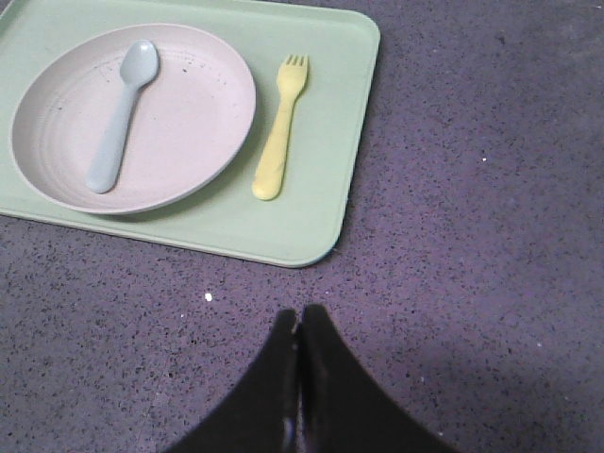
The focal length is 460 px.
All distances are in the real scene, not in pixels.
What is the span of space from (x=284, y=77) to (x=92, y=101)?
6.72 inches

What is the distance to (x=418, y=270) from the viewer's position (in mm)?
327

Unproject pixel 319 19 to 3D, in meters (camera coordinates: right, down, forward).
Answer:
(0.020, -0.191, 0.454)

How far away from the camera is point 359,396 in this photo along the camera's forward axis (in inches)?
2.93

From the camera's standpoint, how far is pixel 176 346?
0.31m

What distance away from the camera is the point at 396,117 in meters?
0.40

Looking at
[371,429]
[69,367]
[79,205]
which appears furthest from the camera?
[79,205]

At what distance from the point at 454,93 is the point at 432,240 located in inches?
5.73

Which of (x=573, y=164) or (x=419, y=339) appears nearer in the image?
(x=419, y=339)

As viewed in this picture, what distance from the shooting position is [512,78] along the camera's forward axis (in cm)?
41.0

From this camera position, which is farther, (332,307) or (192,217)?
(192,217)

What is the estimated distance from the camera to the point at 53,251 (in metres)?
0.35

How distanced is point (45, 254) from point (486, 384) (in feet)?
1.04

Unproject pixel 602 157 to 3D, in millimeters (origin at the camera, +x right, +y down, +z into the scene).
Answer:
(236, -46, 365)

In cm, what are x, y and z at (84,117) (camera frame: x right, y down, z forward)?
(-18.6, -8.5, 40.5)

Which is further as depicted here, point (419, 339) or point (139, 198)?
point (139, 198)

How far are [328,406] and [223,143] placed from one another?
0.33 meters

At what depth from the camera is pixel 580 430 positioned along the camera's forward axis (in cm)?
27.3

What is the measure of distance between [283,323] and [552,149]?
34.5 centimetres

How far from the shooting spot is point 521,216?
0.34m

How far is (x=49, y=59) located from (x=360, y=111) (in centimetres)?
30.1

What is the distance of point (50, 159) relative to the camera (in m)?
0.38

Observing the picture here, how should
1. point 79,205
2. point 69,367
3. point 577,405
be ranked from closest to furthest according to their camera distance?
point 577,405
point 69,367
point 79,205
